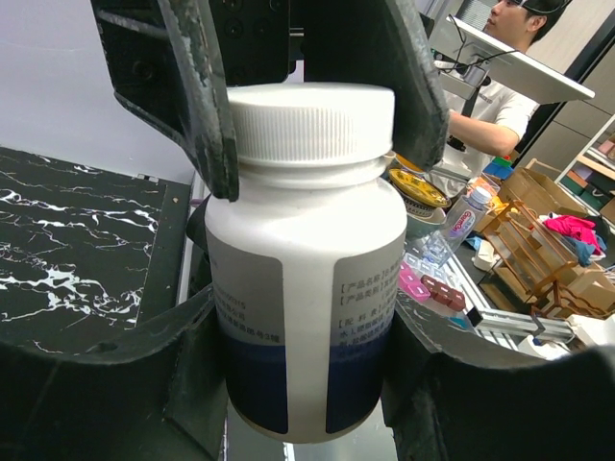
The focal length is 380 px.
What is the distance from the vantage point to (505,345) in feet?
2.16

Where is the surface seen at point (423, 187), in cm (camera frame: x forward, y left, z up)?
(80.2, -24.5, 9.9)

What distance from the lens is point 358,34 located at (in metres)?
0.09

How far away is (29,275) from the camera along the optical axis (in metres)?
0.41

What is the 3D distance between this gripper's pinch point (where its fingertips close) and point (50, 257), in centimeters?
42.5

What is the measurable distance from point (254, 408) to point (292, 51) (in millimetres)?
120

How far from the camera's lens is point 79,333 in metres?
0.39

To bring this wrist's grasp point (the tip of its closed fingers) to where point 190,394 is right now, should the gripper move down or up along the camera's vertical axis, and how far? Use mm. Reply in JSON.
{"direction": "down", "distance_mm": 18}

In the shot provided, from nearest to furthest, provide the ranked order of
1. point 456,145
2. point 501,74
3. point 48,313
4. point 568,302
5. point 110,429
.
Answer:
point 110,429
point 48,313
point 501,74
point 456,145
point 568,302

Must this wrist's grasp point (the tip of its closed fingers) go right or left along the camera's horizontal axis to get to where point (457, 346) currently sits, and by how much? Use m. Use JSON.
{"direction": "right", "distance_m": 0.033}

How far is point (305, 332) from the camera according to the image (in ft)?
0.28

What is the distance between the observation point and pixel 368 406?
0.349ft

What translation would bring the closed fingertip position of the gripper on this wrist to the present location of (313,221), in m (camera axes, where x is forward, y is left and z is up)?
(-0.073, -0.003, 0.022)

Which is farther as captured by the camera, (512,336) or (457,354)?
(512,336)

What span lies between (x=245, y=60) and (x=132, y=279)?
40.5cm

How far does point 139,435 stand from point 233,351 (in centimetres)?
3.4

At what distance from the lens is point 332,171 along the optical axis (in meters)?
0.07

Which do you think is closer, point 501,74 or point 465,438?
point 465,438

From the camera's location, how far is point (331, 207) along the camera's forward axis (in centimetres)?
7.8

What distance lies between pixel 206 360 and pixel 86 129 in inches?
26.28

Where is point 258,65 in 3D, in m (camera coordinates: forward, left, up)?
(0.135, 0.018, 0.061)

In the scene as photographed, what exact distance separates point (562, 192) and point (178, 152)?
3.07 meters

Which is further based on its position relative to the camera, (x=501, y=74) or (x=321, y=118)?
(x=501, y=74)

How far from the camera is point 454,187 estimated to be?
4.354ft

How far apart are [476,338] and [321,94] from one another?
0.06 metres

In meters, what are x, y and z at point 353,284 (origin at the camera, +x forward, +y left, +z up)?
(0.081, -0.010, -0.011)

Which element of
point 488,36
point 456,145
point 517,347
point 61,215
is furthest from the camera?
point 456,145
